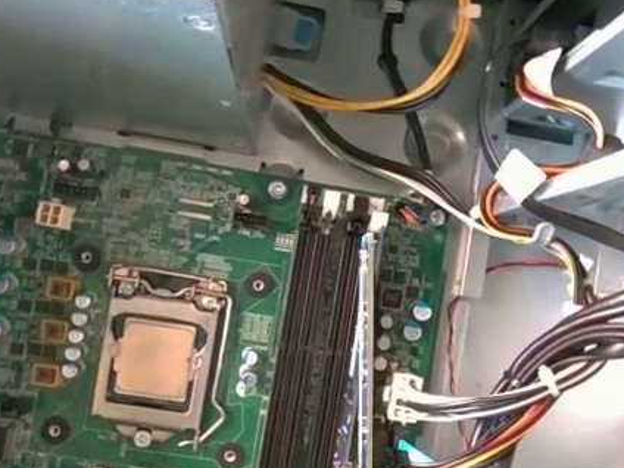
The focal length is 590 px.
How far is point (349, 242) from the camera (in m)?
0.260
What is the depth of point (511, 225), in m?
0.248
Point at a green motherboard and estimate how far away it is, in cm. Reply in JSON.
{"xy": [58, 267], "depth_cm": 25.2}
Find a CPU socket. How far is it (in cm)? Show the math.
Location: (168, 318)
Endpoints: (153, 439), (175, 274)
Apparent size = √((175 − 153)² + (439 − 274)²) = 166 px
Physical size ≈ 7.2 cm
Distance = focal length × physical size / apparent size = 590 × 7.2 / 166 = 25.6 cm
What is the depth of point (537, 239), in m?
0.241
